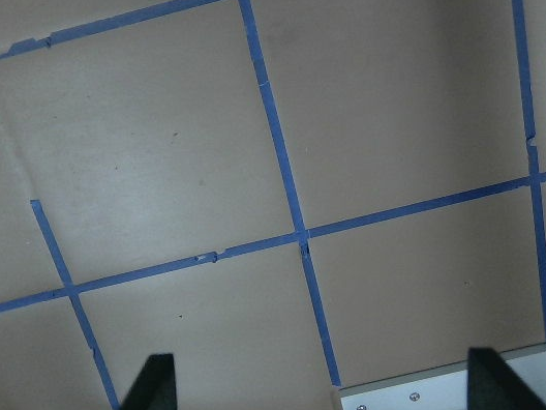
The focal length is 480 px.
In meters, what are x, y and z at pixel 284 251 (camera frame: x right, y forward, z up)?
(0.012, 0.498, -0.047)

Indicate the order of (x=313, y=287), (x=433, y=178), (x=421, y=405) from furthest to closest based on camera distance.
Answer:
(x=421, y=405), (x=313, y=287), (x=433, y=178)

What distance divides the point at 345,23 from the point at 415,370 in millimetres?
379

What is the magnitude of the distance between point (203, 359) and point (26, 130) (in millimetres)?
298

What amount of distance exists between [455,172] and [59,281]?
0.419 metres

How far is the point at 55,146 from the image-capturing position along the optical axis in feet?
1.521

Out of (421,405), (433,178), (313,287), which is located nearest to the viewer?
(433,178)

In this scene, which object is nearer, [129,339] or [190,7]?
[190,7]

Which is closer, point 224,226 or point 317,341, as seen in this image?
point 224,226

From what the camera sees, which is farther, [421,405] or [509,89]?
[421,405]

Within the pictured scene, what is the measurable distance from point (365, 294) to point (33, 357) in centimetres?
36.8

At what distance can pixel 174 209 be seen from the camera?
48.3 cm

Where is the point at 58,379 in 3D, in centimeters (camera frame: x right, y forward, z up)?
(-23.8, 54.4, -19.3)

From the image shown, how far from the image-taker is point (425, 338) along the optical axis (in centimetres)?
53.0

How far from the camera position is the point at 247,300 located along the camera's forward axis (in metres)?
0.515

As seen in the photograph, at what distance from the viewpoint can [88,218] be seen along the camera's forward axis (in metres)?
0.486

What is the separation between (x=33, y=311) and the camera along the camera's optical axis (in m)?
0.518

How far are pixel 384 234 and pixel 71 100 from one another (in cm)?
33.1

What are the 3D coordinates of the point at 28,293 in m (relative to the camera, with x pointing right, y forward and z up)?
(-0.256, 0.512, -0.093)

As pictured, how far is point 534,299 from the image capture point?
1.695 feet

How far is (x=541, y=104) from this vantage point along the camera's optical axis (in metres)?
0.452

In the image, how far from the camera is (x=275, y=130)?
0.460m

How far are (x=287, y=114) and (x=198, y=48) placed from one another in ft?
0.335
